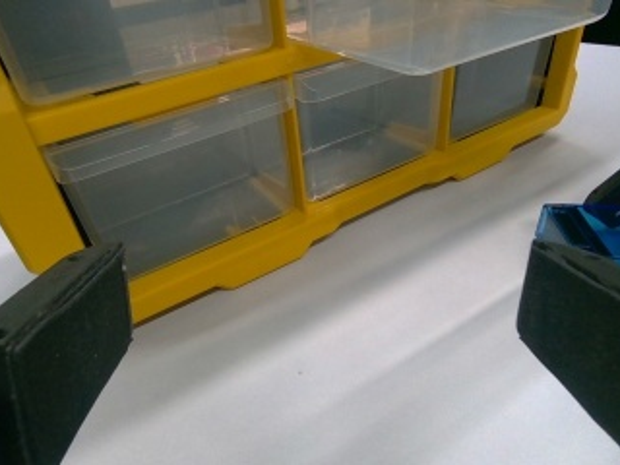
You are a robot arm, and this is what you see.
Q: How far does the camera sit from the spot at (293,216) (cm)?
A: Approximately 26 cm
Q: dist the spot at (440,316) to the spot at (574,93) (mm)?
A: Approximately 360 mm
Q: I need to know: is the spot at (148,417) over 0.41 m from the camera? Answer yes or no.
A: No
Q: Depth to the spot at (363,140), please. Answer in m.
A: Approximately 0.27 m
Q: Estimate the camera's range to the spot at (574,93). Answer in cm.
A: Approximately 45 cm
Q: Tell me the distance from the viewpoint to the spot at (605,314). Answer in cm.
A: Approximately 7 cm
